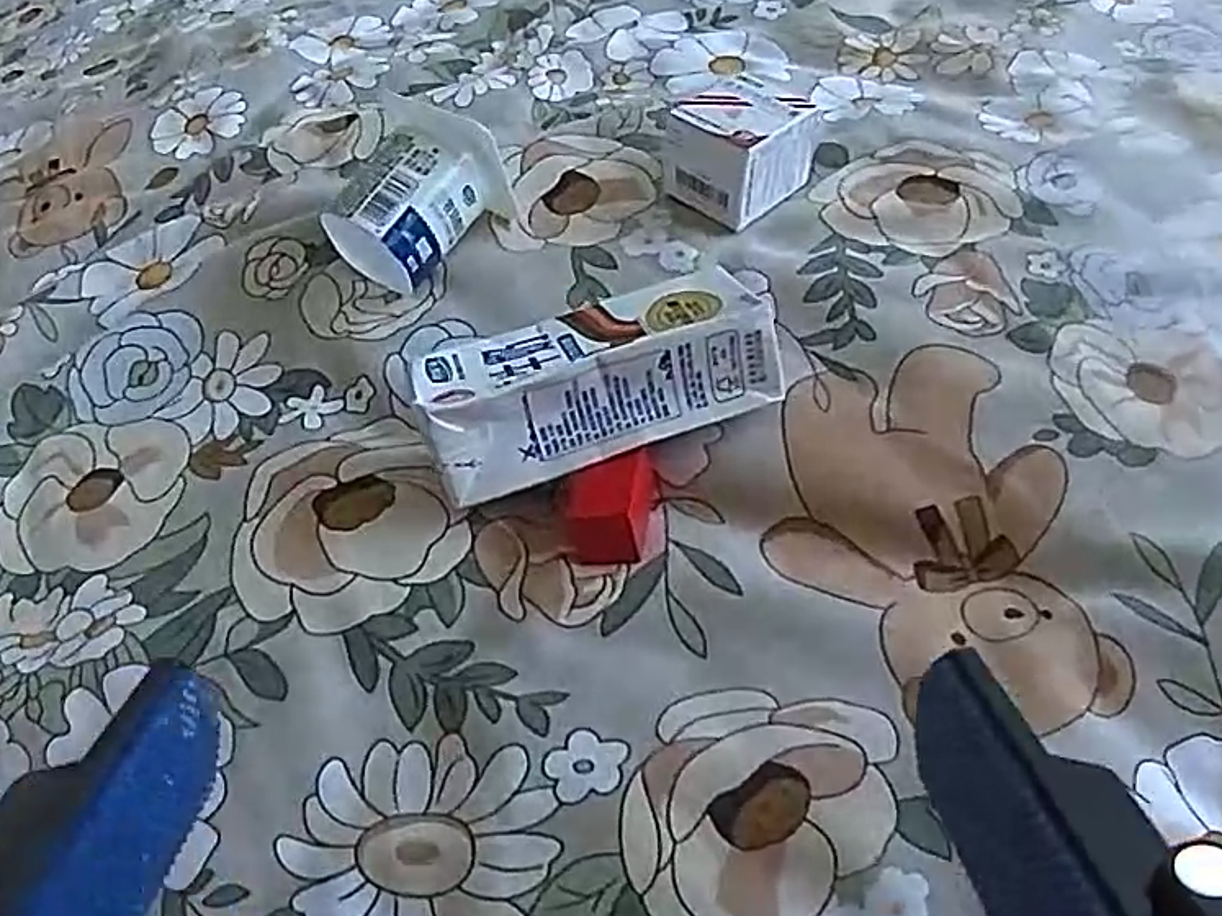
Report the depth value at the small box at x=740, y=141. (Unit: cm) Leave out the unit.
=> 40.5
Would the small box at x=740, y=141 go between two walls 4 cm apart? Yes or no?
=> No.
